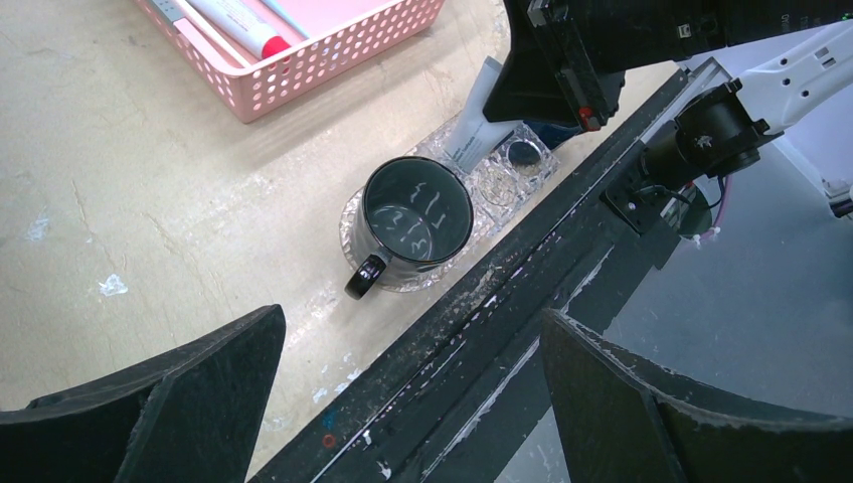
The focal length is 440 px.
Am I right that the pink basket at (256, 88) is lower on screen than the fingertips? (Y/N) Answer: N.
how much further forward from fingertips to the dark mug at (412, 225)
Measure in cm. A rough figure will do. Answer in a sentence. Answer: Moving straight along its axis, the tool tip reaches the level of the dark mug at (412, 225) after 21 cm.
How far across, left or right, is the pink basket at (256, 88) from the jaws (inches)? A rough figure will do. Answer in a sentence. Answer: Relative to the jaws, the side-to-side position of the pink basket at (256, 88) is 6 in left.
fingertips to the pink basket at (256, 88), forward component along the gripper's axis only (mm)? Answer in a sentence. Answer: Ignoring sideways offset, the pink basket at (256, 88) is ahead of the fingertips along the tool axis by 262 mm.
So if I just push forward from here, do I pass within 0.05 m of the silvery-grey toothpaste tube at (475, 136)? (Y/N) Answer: N
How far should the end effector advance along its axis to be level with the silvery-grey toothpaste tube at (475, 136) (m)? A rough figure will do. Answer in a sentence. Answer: The axial distance from the jaws to the silvery-grey toothpaste tube at (475, 136) is 0.21 m.
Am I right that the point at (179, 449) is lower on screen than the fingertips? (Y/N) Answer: Y.
